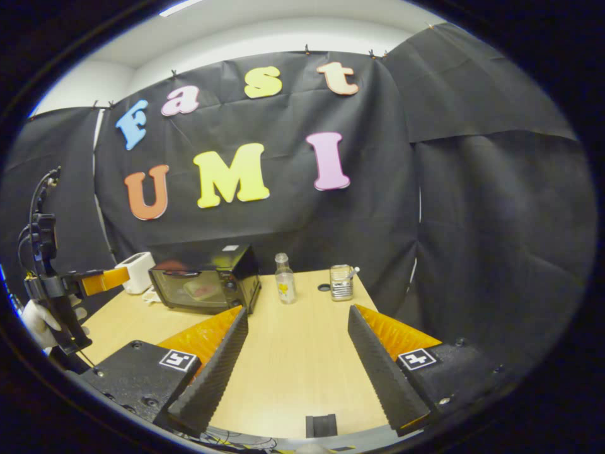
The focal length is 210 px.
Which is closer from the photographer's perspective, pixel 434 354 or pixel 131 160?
pixel 434 354

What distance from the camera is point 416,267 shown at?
983 mm

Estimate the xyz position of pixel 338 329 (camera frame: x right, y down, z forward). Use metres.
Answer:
(0.102, 0.315, 0.480)

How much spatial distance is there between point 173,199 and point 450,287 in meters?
1.390

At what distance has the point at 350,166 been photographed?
0.867 metres

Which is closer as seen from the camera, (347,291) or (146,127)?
(347,291)

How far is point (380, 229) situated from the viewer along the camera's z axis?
93.0 cm

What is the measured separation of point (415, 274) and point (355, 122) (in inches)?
37.58

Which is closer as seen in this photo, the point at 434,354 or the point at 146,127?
the point at 434,354

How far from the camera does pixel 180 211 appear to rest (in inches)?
33.27

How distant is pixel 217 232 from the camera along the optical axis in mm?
903

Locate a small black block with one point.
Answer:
(321,424)

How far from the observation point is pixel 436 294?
80.2 centimetres

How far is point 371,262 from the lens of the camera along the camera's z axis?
965mm

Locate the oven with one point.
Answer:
[205, 287]

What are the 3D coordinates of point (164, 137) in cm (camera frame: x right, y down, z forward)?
(-68.3, -51.9, 74.4)

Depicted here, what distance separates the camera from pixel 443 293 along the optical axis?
2.447 ft

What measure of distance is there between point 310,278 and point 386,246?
0.432 m

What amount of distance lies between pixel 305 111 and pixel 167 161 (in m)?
0.716
